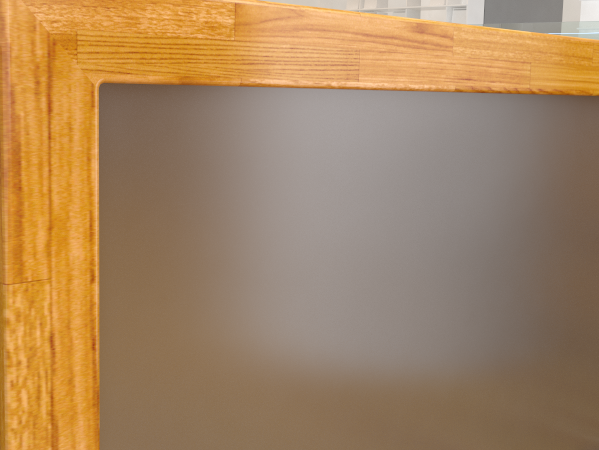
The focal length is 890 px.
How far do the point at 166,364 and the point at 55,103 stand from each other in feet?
0.53

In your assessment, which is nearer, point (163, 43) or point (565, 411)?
point (163, 43)

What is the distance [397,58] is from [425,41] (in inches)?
1.2

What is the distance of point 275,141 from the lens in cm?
54

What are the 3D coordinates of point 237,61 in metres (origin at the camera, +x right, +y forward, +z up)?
(-0.03, 0.50, 0.09)

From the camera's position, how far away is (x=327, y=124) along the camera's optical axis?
57cm

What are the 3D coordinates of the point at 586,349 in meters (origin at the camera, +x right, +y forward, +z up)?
(0.27, 0.83, -0.12)

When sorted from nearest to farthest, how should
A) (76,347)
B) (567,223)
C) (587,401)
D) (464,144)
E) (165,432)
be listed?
(76,347) < (165,432) < (464,144) < (567,223) < (587,401)

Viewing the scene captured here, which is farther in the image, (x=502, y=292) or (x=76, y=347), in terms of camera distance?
(x=502, y=292)

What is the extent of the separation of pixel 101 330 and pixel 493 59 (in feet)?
1.17

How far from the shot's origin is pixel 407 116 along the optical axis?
61cm

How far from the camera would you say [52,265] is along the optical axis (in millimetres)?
445

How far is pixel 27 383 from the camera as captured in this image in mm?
445

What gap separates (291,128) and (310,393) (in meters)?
0.18

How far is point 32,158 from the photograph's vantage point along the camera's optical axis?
1.41ft

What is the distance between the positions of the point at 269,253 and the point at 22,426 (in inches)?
6.8

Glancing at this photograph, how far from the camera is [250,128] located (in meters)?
0.53

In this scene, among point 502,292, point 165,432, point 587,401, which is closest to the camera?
point 165,432

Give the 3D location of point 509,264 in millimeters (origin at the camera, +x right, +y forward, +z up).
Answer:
(173, 722, -33)

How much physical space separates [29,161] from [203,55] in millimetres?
112

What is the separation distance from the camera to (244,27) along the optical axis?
50 centimetres

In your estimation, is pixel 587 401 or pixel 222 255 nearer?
pixel 222 255

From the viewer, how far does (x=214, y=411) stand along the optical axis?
54 centimetres
